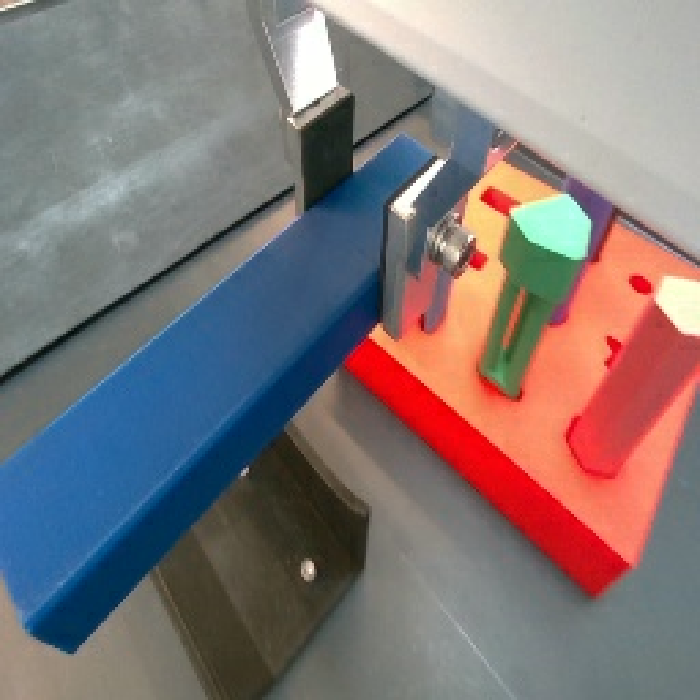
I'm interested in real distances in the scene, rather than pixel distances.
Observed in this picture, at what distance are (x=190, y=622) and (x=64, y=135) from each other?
1.128 feet

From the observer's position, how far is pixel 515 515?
0.980 feet

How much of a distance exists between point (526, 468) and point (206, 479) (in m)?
0.22

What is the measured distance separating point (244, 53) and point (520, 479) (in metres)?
0.43

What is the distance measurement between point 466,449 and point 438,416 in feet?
0.08

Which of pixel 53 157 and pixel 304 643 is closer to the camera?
pixel 304 643

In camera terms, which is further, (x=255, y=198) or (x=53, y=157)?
(x=255, y=198)

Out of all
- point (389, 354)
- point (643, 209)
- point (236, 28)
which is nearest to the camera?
point (643, 209)

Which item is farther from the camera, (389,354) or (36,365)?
(36,365)

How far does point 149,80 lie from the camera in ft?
1.38

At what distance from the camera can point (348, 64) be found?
53.0cm

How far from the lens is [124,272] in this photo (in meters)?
0.40

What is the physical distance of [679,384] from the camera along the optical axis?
0.695 ft

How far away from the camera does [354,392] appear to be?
0.36 metres

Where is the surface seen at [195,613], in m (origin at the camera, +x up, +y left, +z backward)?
(-0.117, 0.086, -0.249)

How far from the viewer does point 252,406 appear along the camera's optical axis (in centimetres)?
11.6

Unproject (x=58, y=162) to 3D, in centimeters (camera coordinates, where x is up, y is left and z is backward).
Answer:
(12.7, 25.7, -38.3)

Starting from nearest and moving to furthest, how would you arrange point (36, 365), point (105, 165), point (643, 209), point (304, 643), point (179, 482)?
point (643, 209) < point (179, 482) < point (304, 643) < point (36, 365) < point (105, 165)

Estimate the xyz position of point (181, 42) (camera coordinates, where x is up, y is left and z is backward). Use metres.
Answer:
(0.238, 0.166, -0.437)

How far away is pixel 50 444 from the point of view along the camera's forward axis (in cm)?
10.9

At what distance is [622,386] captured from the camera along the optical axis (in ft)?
0.76

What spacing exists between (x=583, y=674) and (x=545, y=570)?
4.8 centimetres

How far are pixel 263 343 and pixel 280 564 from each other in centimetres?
19.6
